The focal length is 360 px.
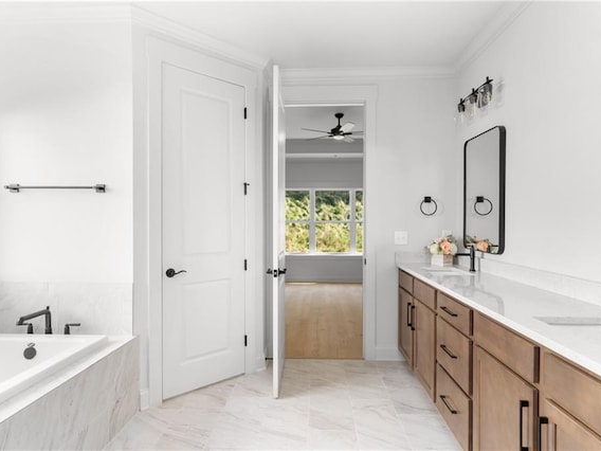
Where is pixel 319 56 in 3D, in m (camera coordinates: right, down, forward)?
(0.15, -1.41, 3.02)

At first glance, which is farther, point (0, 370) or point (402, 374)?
point (402, 374)

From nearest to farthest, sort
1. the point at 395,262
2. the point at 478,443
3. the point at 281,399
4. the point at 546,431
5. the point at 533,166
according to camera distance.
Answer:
1. the point at 546,431
2. the point at 478,443
3. the point at 533,166
4. the point at 281,399
5. the point at 395,262

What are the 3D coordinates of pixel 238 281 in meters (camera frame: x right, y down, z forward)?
(-0.50, 0.45, 2.91)

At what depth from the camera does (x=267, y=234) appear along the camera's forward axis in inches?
127

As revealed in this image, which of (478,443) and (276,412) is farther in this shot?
(276,412)

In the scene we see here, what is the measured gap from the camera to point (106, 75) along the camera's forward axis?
2.39 metres

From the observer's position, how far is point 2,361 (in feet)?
7.06

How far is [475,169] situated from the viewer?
2.84 metres

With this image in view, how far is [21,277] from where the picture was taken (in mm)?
2420

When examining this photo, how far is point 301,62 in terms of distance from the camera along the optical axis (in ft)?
10.3

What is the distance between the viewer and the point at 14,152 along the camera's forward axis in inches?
94.7

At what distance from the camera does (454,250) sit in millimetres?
2965

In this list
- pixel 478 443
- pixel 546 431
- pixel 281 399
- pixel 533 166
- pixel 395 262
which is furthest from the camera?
pixel 395 262

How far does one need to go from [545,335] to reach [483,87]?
2.05 metres

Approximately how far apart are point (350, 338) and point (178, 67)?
3.04 meters

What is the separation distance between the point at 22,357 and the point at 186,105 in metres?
1.91

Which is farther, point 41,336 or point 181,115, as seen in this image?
point 181,115

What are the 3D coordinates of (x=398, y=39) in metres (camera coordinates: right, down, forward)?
(0.74, -1.41, 2.74)

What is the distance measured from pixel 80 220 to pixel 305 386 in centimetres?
197

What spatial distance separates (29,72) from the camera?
2414 mm

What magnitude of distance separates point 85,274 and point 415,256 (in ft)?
8.61

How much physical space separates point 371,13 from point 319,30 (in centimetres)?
40
